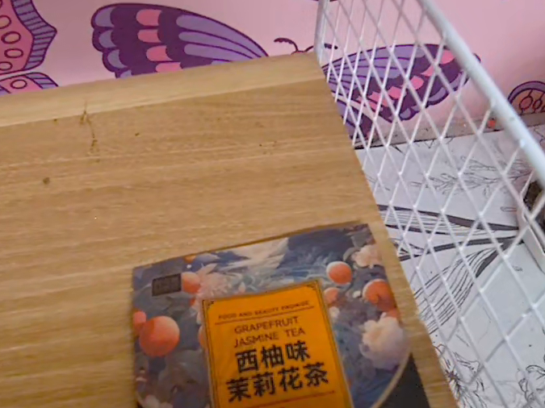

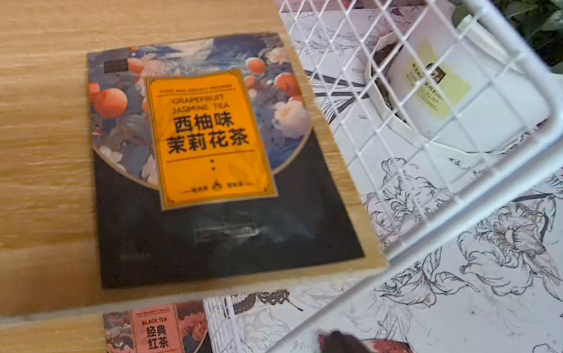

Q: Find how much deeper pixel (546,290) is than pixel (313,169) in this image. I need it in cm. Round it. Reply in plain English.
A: Compared with pixel (313,169), pixel (546,290) is farther from the lens by 35 cm.
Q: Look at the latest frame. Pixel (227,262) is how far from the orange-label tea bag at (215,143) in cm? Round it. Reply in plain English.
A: The real-world distance between the orange-label tea bag at (215,143) and pixel (227,262) is approximately 4 cm.
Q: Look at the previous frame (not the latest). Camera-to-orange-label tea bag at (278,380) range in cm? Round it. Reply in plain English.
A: Looking through the camera, the orange-label tea bag at (278,380) is about 15 cm away.
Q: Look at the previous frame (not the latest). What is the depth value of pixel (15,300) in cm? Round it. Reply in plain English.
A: The depth of pixel (15,300) is 17 cm.
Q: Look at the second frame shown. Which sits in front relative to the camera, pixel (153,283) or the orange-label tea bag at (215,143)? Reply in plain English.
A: Of the orange-label tea bag at (215,143) and pixel (153,283), the one nearer the lens is pixel (153,283).
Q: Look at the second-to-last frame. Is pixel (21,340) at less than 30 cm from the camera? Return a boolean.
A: true
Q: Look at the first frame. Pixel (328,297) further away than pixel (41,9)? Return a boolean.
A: false
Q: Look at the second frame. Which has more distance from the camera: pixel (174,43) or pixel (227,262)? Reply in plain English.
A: Comparing how far pixel (227,262) and pixel (174,43) are from the camera, the farther is pixel (174,43).
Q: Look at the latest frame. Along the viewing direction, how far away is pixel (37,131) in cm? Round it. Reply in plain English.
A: The depth of pixel (37,131) is 14 cm.
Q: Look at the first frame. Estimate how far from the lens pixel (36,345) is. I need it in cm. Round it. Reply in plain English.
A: In camera coordinates, pixel (36,345) has a depth of 16 cm.
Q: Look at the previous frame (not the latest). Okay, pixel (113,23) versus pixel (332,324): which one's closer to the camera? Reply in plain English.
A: From the camera's viewpoint, the closer of pixel (113,23) and pixel (332,324) is pixel (332,324).
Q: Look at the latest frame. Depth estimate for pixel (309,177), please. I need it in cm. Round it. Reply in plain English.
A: Pixel (309,177) has a depth from the camera of 16 cm.
